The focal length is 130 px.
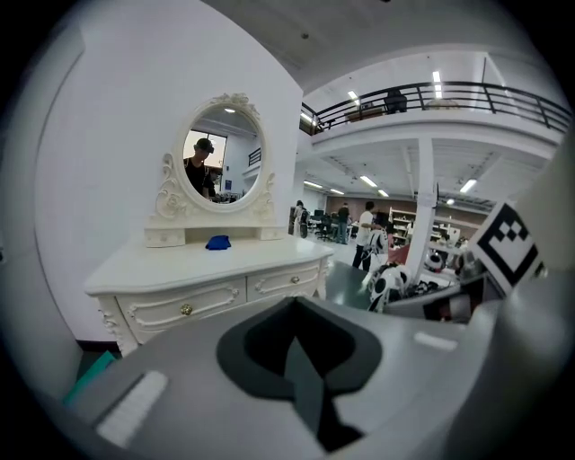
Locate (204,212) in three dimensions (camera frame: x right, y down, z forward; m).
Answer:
(-0.423, -0.086, 0.598)

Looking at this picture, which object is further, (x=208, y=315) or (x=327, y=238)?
(x=327, y=238)

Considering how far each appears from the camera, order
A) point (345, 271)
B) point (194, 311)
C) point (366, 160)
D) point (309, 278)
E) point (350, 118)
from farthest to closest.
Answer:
point (366, 160) > point (350, 118) > point (345, 271) > point (309, 278) > point (194, 311)

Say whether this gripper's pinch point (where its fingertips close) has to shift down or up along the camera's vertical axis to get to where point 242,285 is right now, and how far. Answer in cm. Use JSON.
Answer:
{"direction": "down", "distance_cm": 13.3}

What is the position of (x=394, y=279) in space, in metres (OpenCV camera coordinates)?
(1.095, 0.526, 1.167)

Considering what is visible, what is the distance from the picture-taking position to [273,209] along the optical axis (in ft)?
2.795

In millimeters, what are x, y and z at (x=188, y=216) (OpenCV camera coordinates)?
(-482, -65, 549)

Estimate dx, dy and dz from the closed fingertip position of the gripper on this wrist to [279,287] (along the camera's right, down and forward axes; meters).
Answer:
(-0.051, 0.183, 0.414)

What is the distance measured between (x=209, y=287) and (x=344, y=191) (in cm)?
498.0

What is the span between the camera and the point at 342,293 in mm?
1352

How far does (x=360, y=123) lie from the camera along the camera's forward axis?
78.64 inches

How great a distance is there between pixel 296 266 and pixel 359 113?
3.385 m

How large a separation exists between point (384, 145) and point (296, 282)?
2.866 metres

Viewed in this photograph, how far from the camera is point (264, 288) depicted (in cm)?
48.3

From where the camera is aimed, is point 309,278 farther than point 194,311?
Yes

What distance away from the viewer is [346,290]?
55.40 inches

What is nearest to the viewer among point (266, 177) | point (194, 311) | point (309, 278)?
point (194, 311)

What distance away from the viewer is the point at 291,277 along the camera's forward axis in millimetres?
547

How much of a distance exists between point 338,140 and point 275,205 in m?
2.664

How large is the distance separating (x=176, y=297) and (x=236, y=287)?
0.185m

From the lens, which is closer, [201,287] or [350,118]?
[201,287]

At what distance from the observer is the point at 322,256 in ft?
2.078

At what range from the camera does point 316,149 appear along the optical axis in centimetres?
295.2

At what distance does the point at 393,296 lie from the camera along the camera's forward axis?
988 mm

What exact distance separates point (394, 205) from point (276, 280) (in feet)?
19.792

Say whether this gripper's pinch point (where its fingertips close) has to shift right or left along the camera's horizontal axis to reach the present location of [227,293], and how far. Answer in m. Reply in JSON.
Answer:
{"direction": "left", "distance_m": 0.209}

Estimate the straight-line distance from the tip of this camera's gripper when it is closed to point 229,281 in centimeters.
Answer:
36.0
